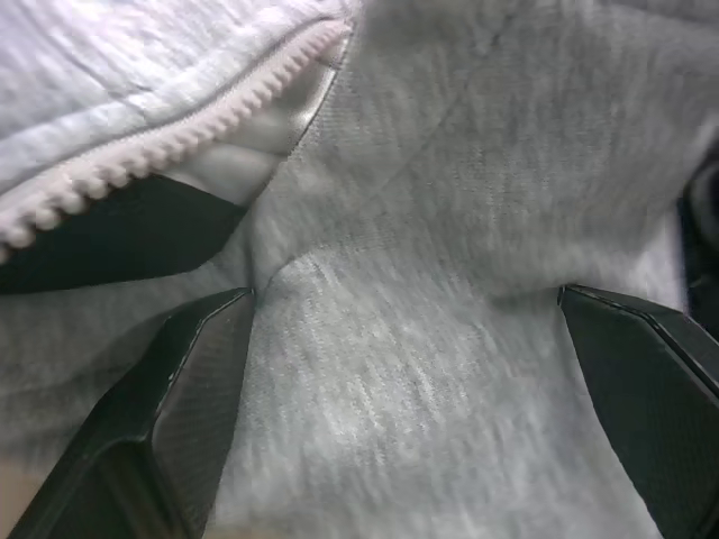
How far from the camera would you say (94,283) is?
0.234ft

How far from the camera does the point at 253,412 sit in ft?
0.305

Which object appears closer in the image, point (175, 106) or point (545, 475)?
point (175, 106)

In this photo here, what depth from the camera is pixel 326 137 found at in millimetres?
92

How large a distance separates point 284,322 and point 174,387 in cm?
3.6

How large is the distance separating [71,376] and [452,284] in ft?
0.257

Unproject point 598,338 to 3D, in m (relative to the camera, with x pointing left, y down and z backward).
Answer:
(-0.049, 0.014, -0.090)

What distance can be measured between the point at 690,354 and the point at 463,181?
0.049 metres

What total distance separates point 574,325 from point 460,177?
0.041 metres

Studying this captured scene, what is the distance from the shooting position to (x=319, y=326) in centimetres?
9.9

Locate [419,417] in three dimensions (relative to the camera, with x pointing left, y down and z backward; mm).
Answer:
(-13, 31, -95)

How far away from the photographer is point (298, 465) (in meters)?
0.089

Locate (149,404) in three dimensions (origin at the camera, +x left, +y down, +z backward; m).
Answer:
(0.029, 0.019, -0.062)

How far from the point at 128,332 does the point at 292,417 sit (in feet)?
0.122

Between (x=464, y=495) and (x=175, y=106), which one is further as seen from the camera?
(x=464, y=495)

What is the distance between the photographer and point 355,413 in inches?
3.68

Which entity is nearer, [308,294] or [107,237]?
[107,237]

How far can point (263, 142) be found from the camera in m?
0.083

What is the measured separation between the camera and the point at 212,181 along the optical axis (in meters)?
0.076

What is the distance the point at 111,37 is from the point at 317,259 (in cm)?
5.5

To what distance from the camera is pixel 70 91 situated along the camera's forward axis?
0.062m
